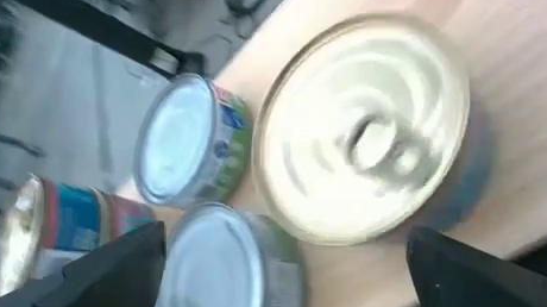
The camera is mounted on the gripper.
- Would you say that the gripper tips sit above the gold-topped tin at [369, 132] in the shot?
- No.
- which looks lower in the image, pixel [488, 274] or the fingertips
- In the image, pixel [488, 274] appears lower than the fingertips.
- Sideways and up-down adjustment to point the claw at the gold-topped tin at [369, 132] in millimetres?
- Pointing the fingers straight at the gold-topped tin at [369, 132] calls for a shift of 30 millimeters to the right and 21 millimeters up.
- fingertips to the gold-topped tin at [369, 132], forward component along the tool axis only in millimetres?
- Counting only the direction the gripper points, the gold-topped tin at [369, 132] is ahead of the jaw tips by 36 millimeters.
